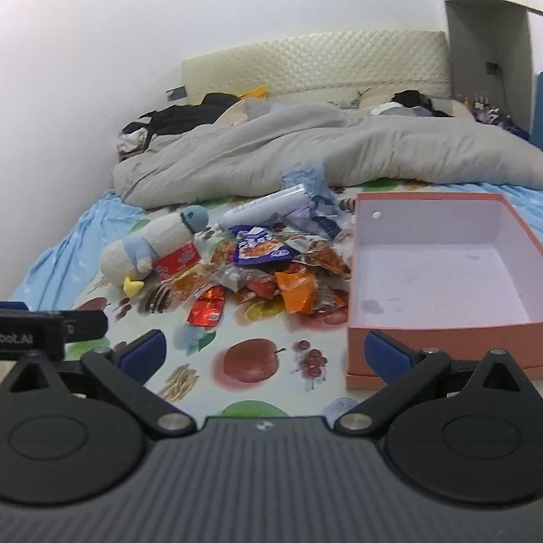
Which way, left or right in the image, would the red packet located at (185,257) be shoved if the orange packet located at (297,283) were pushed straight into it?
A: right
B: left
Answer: B
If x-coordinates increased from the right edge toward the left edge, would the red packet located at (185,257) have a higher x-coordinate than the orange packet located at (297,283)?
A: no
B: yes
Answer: B
